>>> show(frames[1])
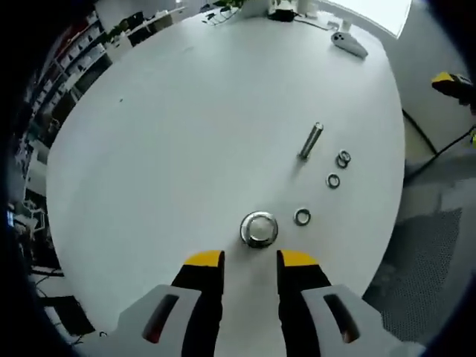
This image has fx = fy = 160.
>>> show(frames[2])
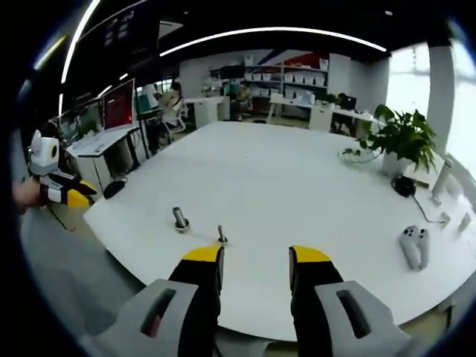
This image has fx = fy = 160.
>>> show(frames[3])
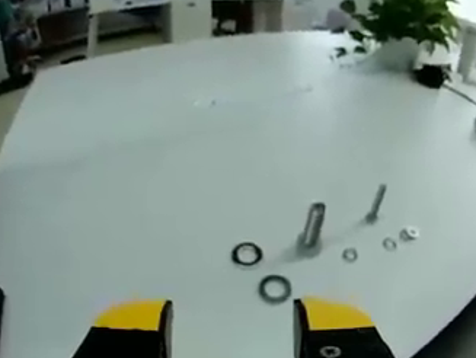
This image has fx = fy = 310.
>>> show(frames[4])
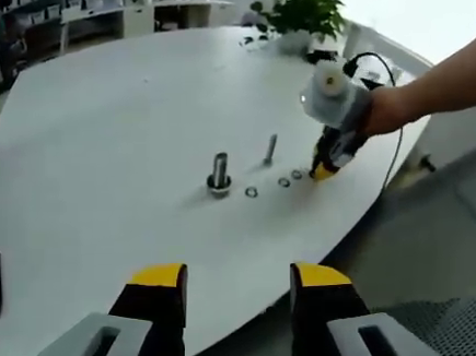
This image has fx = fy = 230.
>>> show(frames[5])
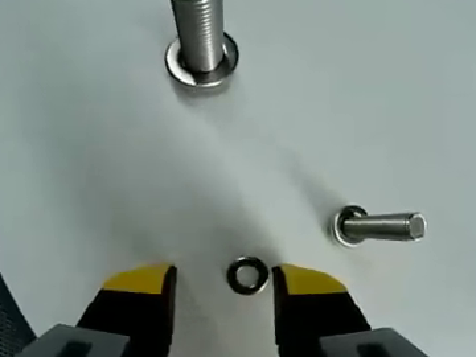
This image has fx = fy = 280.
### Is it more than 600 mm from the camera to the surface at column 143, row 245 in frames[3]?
No

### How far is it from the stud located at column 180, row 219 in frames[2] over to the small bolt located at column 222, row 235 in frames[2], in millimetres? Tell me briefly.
roughly 102 mm

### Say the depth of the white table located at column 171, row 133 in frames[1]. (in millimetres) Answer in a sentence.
It's about 207 mm away.

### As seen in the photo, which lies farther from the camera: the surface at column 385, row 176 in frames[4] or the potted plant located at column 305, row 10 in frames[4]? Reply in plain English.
Probably the potted plant located at column 305, row 10 in frames[4].

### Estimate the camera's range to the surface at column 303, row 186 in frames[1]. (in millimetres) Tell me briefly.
Approximately 177 mm.

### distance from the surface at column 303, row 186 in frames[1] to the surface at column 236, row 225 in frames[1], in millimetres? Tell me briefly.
89 mm

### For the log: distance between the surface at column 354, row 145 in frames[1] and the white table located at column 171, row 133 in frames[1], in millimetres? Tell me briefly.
Estimated: 273 mm.

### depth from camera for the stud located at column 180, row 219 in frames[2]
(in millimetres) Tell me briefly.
Roughly 321 mm.

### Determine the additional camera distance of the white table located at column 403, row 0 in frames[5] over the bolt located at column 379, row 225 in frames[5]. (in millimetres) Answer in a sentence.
It's 73 mm deeper.

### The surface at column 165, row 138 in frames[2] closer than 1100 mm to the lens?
No

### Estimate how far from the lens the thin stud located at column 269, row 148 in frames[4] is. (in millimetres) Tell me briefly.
Depth: 370 mm.

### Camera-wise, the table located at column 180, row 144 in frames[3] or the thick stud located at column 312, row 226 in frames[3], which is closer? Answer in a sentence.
The thick stud is the nearer one.

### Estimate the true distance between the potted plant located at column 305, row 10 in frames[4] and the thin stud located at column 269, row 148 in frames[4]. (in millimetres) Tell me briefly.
759 mm or so.

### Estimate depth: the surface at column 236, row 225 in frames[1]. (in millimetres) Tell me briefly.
Maybe 166 mm.

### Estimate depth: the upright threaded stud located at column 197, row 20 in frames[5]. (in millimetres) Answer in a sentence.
Its depth is about 88 mm.

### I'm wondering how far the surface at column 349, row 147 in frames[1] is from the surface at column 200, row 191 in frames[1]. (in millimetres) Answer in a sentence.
My estimate is 213 mm.

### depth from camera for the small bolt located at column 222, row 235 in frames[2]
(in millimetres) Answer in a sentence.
The small bolt located at column 222, row 235 in frames[2] sits about 308 mm away.

